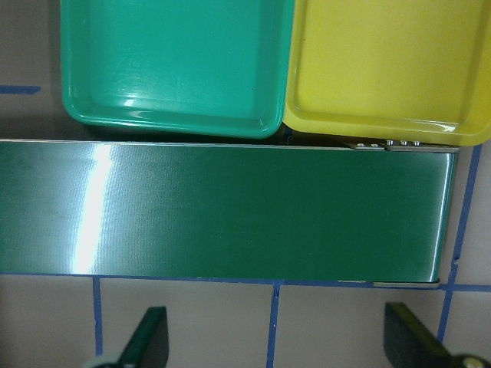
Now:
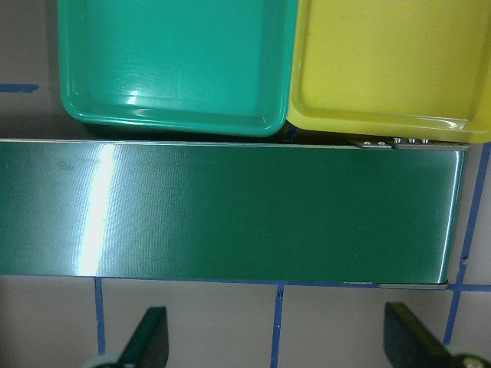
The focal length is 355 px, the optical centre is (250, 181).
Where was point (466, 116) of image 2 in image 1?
[456, 119]
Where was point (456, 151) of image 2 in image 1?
[447, 153]
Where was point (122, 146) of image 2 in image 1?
[118, 147]
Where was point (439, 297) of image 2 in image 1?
[432, 296]
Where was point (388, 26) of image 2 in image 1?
[381, 32]
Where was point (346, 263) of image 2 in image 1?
[340, 262]
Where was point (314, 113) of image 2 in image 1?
[310, 116]
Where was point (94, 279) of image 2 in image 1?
[93, 278]
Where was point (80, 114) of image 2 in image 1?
[80, 116]
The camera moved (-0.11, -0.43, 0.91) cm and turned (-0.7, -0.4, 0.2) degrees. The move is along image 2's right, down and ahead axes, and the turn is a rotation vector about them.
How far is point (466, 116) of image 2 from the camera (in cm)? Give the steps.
Match in image 1: (456, 119)
Lens distortion: small
With the camera's turn undone = (456, 119) rotated by (0.7, 0.4, -0.2) degrees = (460, 114)
Shift in x = 460 - 466 = -6 px, too small to triangulate
Depth by eye ≈ 42.0 cm
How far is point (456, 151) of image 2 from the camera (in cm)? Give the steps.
Match in image 1: (447, 153)
Lens distortion: small
With the camera's turn undone = (447, 153) rotated by (0.7, 0.4, -0.2) degrees = (450, 148)
Shift in x = 450 - 456 = -6 px, too small to triangulate
Depth by eye ≈ 36.4 cm
